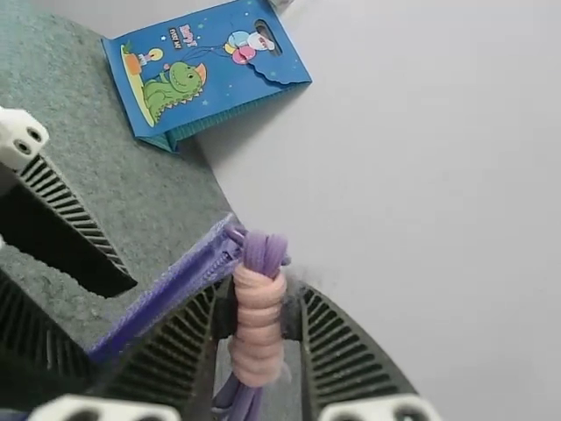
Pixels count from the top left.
Depth check: is the spot at (458, 84) in front of the spot at (306, 315) from the camera's point of view? Answer in JSON.
Answer:
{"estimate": false}
Tell me the distance between the camera and the spot at (461, 338). In inches, please. Round it. Answer in JSON.
Answer:
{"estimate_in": 18}
Along the viewing direction, how far away is the spot at (259, 352) (inches)? Round it. Answer in JSON.
Answer:
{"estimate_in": 4}
How far is it from the spot at (119, 41) over to the spot at (461, 338) (inches)? Round it. Answer in JSON.
Answer:
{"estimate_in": 25}
From the spot at (306, 315), how far is the spot at (52, 17) (inches)? Round it. Answer in JSON.
Answer:
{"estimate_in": 26}
Using depth, how far is the spot at (412, 332) from the spot at (458, 84) (inches)? Round it. Answer in JSON.
Answer:
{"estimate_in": 12}
From the camera's point of view, how much farther is the spot at (52, 17) than the spot at (412, 332) (inches)? Round it. Answer in JSON.
Answer:
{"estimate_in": 3}
How far does the spot at (119, 41) lie from the point of view of this shot (inches)? Round it. Answer in JSON.
Answer:
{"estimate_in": 24}
